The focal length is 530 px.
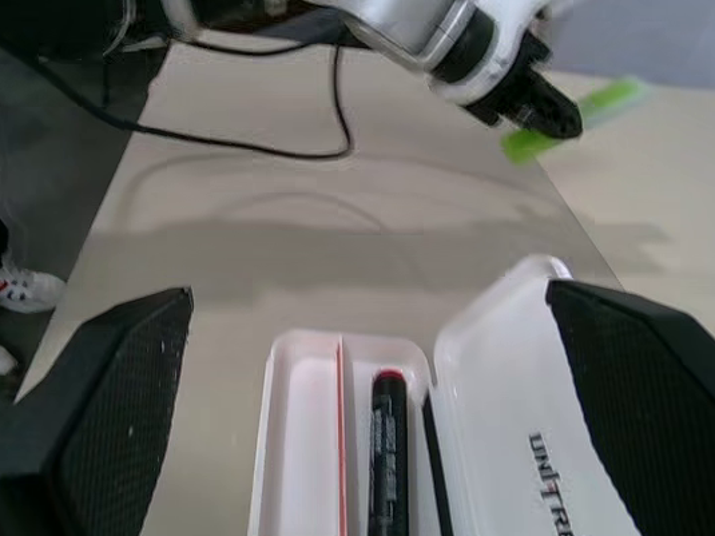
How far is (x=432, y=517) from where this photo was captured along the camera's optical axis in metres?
0.26

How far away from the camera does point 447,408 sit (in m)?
0.29

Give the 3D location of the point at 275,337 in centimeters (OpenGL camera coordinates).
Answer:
(-5.1, -4.3, -32.9)

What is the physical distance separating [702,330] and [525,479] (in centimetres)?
17.7

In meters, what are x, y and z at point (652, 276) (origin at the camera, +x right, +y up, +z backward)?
(0.245, -0.006, -0.450)

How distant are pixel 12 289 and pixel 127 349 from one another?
106.4cm

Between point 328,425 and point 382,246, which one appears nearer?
point 328,425

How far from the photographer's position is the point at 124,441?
0.07m

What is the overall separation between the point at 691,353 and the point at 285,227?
35.2 cm

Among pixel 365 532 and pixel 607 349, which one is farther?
pixel 365 532

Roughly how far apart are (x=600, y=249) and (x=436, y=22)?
0.911 ft

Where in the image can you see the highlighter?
[603, 99]

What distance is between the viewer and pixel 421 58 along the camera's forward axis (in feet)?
0.93

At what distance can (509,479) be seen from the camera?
0.24m

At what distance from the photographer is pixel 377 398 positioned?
291 millimetres

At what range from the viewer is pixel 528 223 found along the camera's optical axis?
0.47 meters

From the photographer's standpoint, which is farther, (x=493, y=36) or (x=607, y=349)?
(x=493, y=36)

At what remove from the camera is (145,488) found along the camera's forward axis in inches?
2.93
